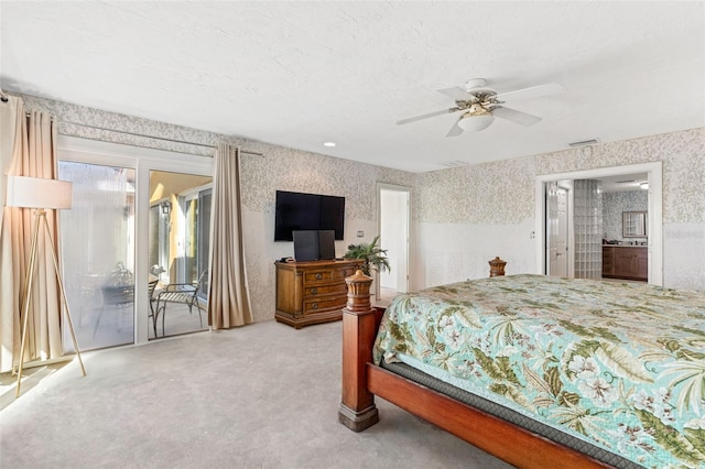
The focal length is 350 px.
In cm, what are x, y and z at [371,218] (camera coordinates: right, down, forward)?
(34, -28, 617)

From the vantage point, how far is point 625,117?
11.7 ft

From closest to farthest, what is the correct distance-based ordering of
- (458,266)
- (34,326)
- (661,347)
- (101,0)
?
(661,347), (101,0), (34,326), (458,266)

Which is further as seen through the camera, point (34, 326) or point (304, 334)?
point (304, 334)

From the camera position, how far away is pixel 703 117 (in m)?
3.54

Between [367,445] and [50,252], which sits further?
[50,252]

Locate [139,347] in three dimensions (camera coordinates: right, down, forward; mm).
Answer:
(-2266, 1201, 3699)

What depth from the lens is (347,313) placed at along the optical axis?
2215mm

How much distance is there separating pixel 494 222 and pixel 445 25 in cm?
425

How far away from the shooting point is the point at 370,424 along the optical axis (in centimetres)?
221

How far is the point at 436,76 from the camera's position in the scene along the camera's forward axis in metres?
2.67

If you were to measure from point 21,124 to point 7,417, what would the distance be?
2335mm

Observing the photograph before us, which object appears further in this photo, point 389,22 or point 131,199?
point 131,199

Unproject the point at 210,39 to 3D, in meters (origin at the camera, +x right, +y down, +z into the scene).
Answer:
(-0.89, -1.22, 2.18)

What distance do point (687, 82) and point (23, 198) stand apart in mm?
5185

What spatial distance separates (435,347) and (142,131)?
12.3 ft

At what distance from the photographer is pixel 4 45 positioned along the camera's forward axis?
2293 mm

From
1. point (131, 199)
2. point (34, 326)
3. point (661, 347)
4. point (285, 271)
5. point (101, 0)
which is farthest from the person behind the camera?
point (285, 271)

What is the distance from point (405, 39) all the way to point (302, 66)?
0.79m

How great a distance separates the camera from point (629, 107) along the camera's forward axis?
10.8 feet

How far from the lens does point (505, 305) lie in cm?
194

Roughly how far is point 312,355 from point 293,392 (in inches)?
31.7

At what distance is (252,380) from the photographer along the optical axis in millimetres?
2865
